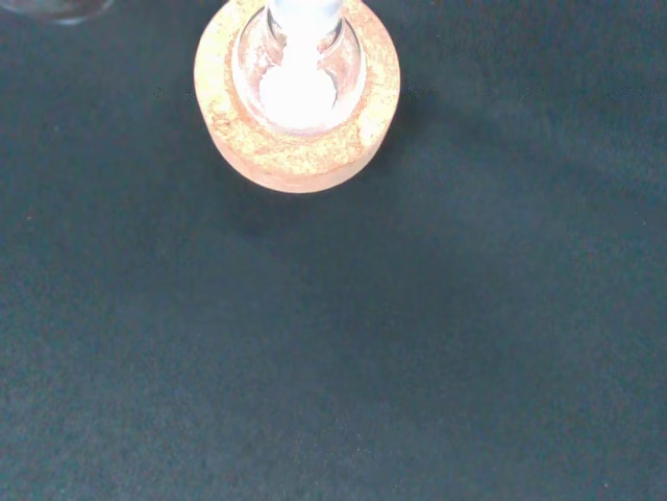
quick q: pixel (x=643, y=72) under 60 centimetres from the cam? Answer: yes
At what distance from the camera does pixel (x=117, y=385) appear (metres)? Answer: 0.250 metres or so.
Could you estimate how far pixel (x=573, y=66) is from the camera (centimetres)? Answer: Maybe 28.8 centimetres.
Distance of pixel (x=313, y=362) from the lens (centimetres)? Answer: That's 25.9 centimetres.
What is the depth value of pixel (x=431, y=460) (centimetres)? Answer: The camera is 25.7 centimetres from pixel (x=431, y=460).
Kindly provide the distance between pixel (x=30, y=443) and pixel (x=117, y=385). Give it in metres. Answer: Best guess: 0.037 metres.
